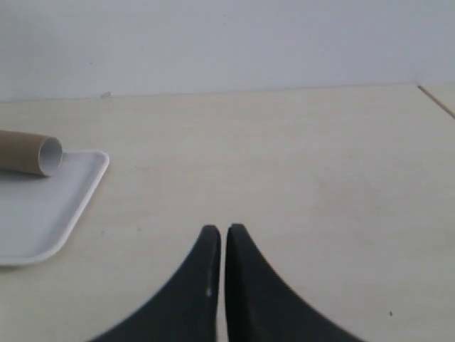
Operator: Distance between end-effector fingertips and the brown cardboard tube at x=25, y=152? Round it.
Robot: approx 42 cm
Operator: what's the side-to-side gap from the fingers to the tray at x=41, y=208
Round it.
Robot: Should be 22 cm to the left.
Operator: How much more must the gripper move forward for its fingers to be level with the tray at x=41, y=208? Round it.
Robot: Looks like 27 cm.
